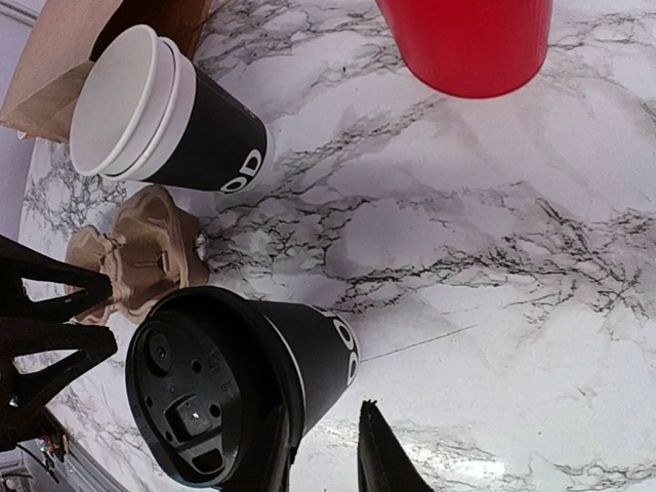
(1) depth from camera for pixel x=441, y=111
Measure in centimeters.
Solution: Maybe 20.5 cm.
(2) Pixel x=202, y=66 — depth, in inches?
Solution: 12.2 in or so.
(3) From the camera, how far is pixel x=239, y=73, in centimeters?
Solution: It's 28.4 cm away.
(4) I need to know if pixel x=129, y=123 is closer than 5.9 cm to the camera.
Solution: no
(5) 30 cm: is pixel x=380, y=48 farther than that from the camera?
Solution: no
